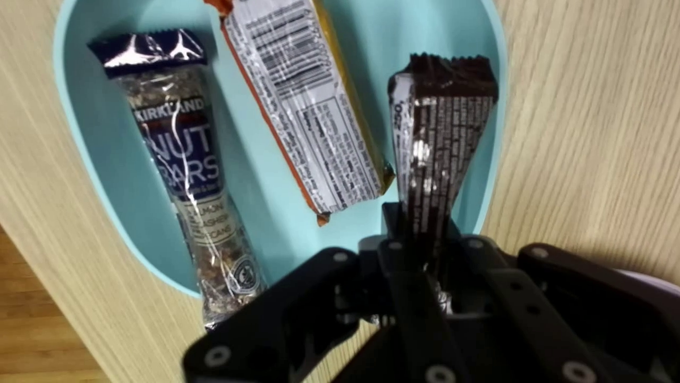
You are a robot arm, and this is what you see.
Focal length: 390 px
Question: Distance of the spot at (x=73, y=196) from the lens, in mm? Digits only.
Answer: 228

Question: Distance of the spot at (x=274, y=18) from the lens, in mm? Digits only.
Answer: 146

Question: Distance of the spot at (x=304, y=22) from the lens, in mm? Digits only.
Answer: 147

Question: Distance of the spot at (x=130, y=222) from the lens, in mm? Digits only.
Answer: 201

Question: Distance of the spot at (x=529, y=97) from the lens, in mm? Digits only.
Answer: 196

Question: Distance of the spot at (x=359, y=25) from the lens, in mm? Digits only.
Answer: 178

